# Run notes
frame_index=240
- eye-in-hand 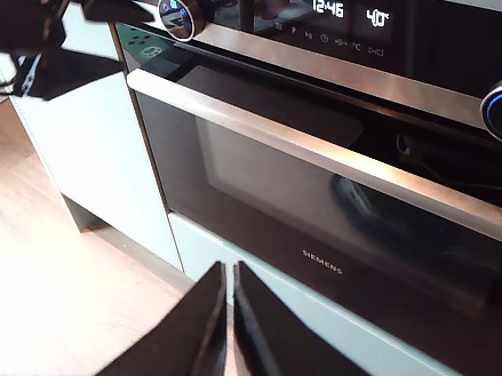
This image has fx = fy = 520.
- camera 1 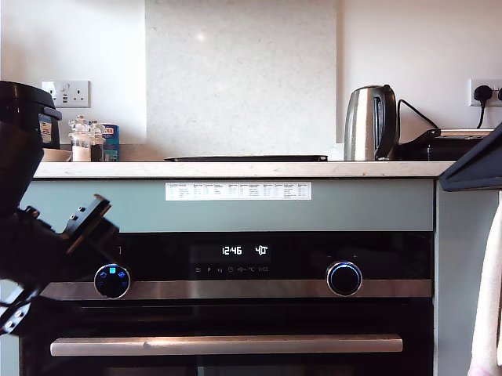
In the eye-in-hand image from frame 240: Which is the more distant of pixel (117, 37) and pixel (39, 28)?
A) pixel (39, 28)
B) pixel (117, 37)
B
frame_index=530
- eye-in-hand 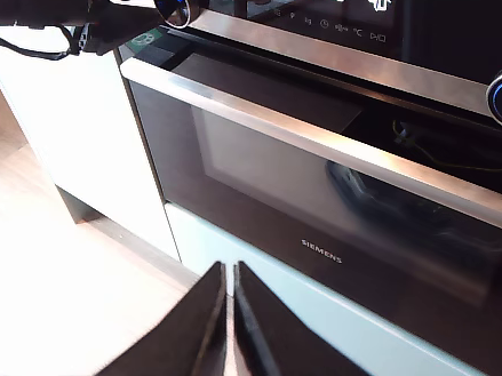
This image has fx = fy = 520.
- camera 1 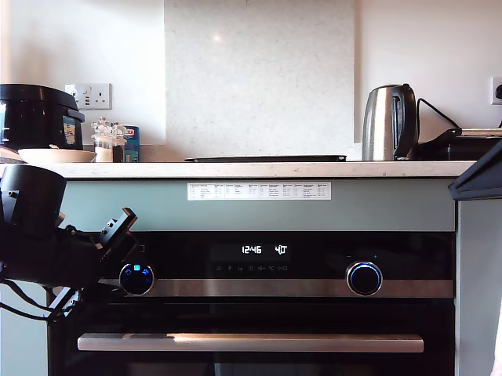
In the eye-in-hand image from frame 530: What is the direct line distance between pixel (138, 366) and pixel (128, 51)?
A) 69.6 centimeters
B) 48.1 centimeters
A
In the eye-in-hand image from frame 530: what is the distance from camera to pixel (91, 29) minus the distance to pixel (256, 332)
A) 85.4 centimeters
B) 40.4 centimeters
B
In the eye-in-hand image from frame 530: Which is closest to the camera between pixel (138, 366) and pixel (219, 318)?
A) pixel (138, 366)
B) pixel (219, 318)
A
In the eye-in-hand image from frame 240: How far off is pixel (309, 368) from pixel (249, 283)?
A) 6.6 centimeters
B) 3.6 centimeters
B
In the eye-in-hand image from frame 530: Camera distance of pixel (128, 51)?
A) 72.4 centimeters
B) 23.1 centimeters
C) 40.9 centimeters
A
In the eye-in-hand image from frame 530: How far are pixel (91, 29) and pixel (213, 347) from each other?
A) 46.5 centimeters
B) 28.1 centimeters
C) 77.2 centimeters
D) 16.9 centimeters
A
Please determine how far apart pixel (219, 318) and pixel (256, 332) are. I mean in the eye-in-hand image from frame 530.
1.2 centimeters
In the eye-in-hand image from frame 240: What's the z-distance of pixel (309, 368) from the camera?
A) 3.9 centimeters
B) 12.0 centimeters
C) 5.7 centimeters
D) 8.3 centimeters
D
